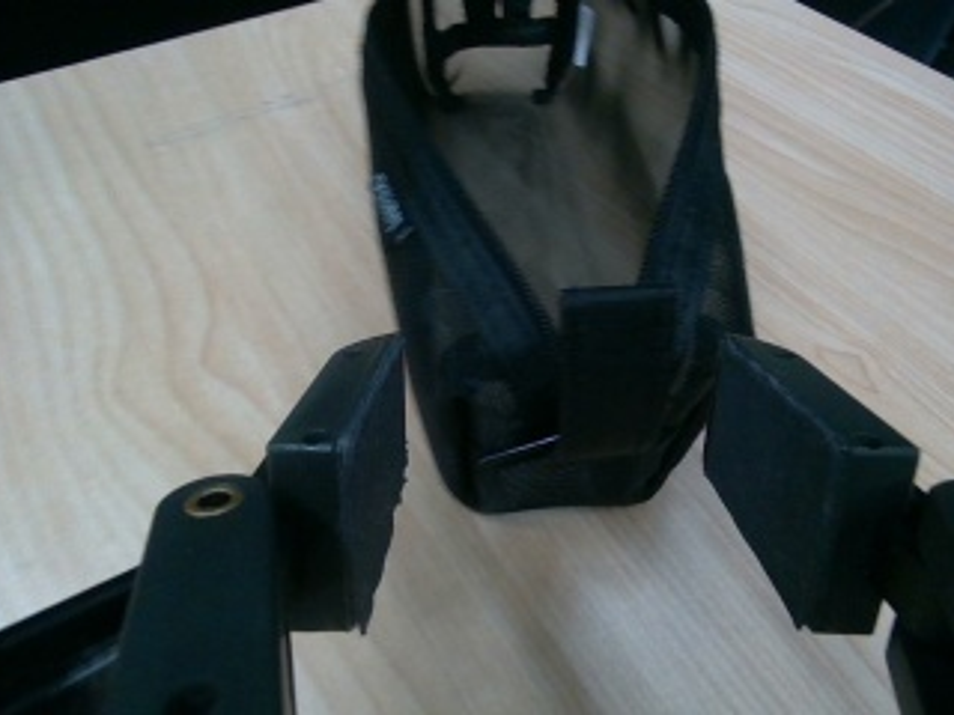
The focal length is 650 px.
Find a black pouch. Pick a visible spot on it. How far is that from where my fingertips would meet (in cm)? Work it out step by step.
Where the fingertips would meet: pixel (545, 394), depth ~ 11.2 cm
Black pouch: pixel (567, 305), depth ~ 10.2 cm
Forward = object depth - fingertip depth = 10.2 - 11.2 = -1.0 cm
Right of the fingertips ~ 0.3 cm
Down from the fingertips ~ -1.5 cm
Total distance = sqrt(forward**2 + right**2 + down**2) = sqrt((-1.0)**2 + 0.3**2 + (-1.5)**2) = 1.8 cm
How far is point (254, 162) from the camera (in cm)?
25.6
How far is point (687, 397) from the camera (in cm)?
12.1
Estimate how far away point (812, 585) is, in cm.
7.6
